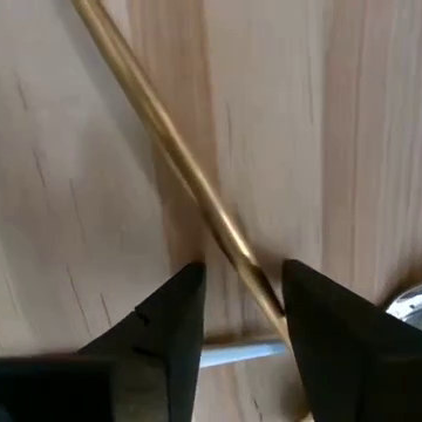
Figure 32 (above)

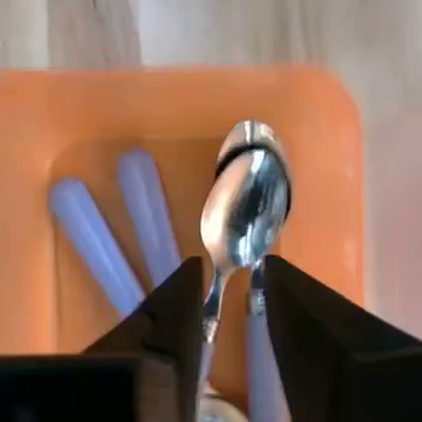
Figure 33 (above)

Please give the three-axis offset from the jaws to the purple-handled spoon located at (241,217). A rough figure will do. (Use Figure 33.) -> 0.00m to the right; 0.01m up; 0.03m forward
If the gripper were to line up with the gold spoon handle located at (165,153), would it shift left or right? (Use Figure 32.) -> left
